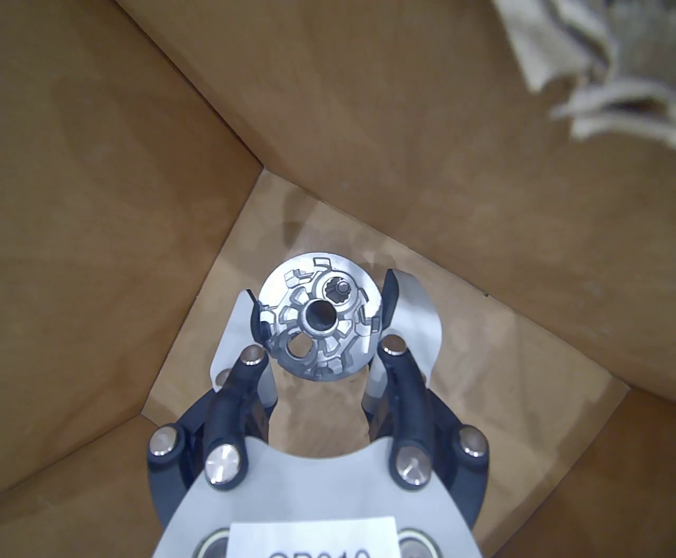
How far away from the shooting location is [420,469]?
5.9 cm

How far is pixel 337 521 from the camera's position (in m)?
0.055

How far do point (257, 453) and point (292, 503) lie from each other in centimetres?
1.4

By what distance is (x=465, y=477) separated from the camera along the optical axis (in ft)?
0.210

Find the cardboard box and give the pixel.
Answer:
[131, 158]

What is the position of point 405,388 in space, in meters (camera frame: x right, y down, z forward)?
(0.023, 0.033, 0.078)

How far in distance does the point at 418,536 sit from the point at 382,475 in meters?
0.014

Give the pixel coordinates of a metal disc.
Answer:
(318, 323)

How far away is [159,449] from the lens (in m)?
0.070

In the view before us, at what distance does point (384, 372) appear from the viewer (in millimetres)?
87

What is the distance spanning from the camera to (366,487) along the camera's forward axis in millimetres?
61

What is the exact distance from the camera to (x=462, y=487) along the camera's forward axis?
63 millimetres

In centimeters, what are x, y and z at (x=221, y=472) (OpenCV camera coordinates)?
(-2.5, 4.4, 5.9)

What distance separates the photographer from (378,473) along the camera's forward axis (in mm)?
62

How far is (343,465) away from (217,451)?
0.031 metres

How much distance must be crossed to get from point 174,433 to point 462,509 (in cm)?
8.0
